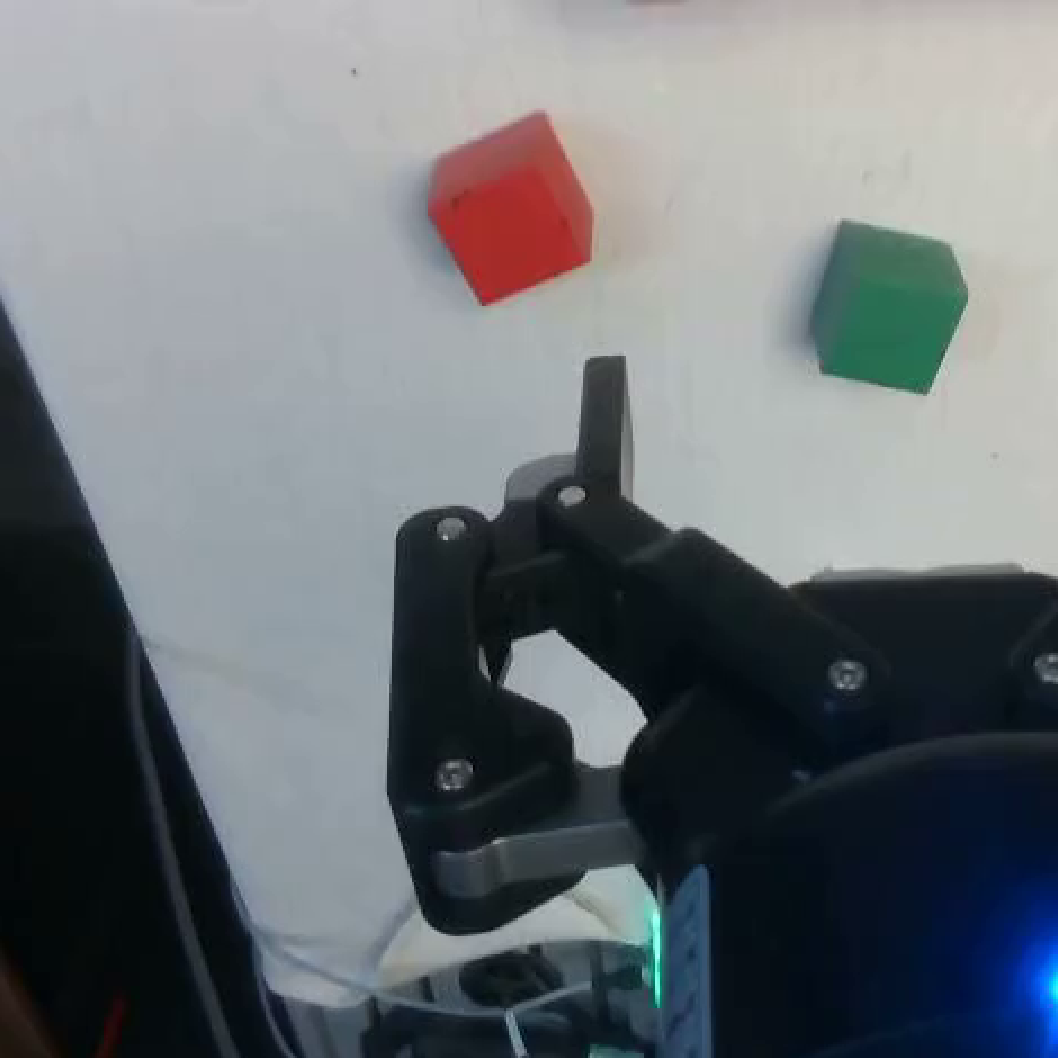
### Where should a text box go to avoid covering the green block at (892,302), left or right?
left

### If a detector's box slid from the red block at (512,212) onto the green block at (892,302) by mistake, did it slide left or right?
right

